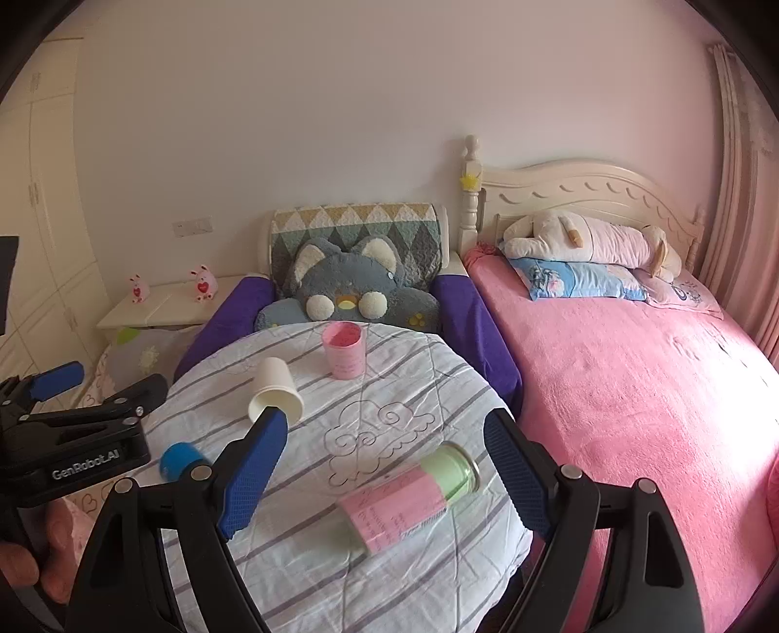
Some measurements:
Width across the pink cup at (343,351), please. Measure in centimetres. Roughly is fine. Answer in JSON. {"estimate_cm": 6}
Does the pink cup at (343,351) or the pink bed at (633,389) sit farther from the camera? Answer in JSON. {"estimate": "pink bed"}
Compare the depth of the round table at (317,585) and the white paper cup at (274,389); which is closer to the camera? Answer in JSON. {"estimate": "round table"}
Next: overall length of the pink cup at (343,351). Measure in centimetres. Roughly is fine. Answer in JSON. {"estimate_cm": 9}
